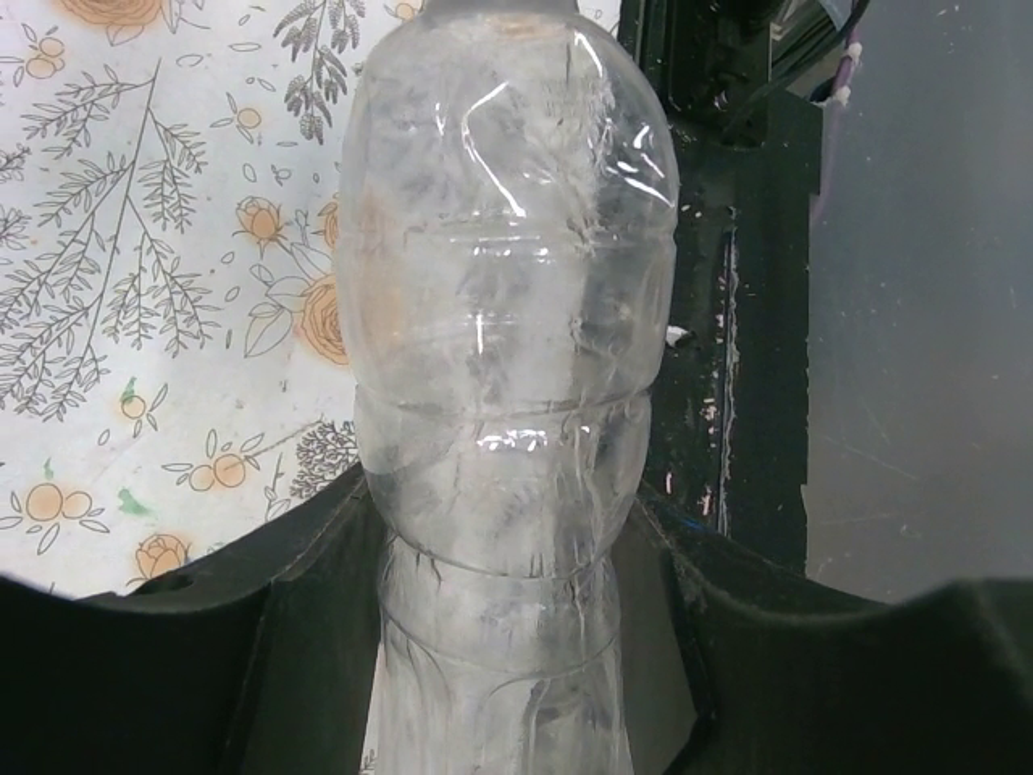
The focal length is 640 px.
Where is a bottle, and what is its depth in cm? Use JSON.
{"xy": [507, 210], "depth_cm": 9.1}
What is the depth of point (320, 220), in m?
0.274
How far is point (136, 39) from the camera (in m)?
0.261
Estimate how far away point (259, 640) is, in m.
0.070
